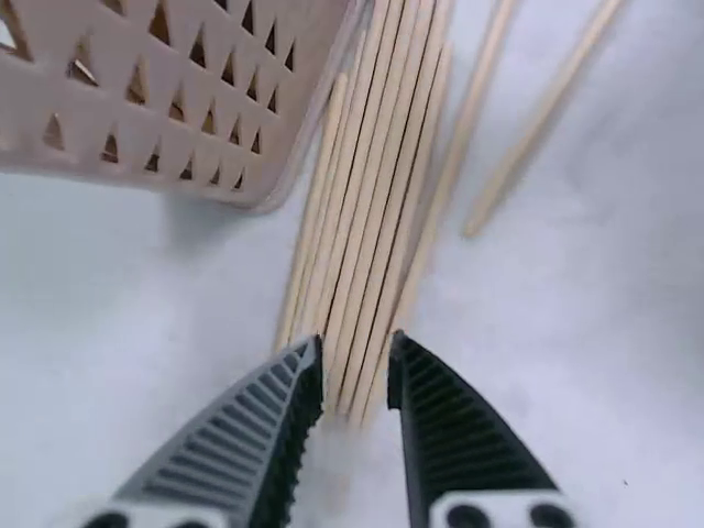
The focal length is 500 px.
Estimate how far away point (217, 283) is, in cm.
21.3
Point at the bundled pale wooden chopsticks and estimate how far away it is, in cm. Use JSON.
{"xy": [369, 220], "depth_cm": 19.4}
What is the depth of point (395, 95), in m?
0.19
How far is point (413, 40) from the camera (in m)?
0.19
